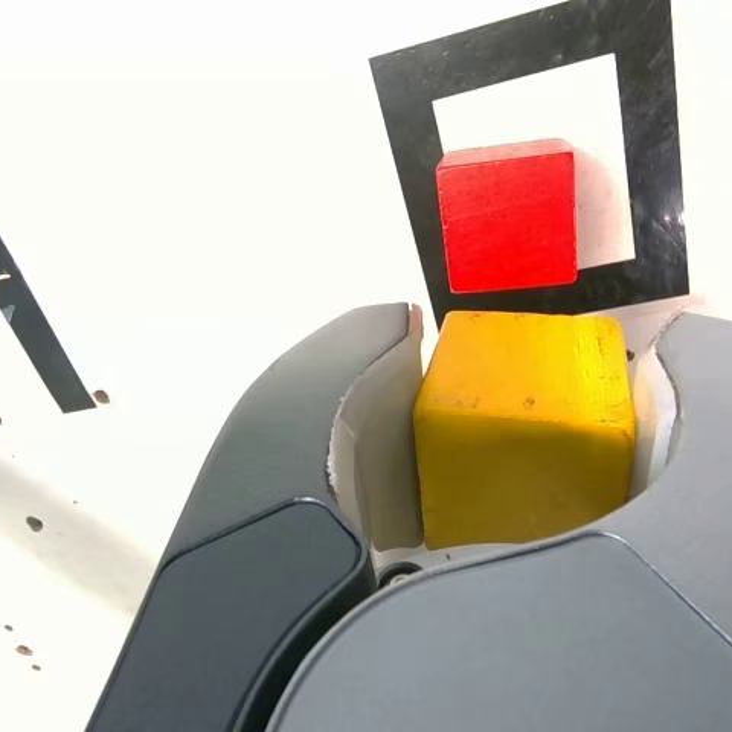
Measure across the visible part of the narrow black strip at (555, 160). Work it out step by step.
Physical size ≈ 9.7 cm
Edge pixels: (402, 189), (677, 138)
Size in pixels = sqrt((677 - 402)^2 + (189 - 138)^2) = 280 px
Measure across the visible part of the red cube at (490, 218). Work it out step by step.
Physical size ≈ 4.0 cm
Edge pixels: (441, 224), (573, 210)
Size in pixels = sqrt((573 - 441)^2 + (224 - 210)^2) = 133 px
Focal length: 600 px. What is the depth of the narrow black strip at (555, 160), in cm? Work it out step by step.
Distance from the camera = focal length * physical size / size in pixels = 600 * 9.7 / 280 = 20.8 cm
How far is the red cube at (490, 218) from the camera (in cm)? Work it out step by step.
Distance from the camera = focal length * physical size / size in pixels = 600 * 4.0 / 133 = 18.0 cm
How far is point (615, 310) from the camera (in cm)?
23.2
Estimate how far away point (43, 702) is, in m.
0.40
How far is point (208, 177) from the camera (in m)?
0.23
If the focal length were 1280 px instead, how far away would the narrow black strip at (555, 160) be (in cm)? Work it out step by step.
Distance from the camera = focal length * physical size / size in pixels = 1280 * 9.7 / 280 = 44.3 cm
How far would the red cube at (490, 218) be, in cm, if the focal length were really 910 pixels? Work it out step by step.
Distance from the camera = focal length * physical size / size in pixels = 910 * 4.0 / 133 = 27.4 cm
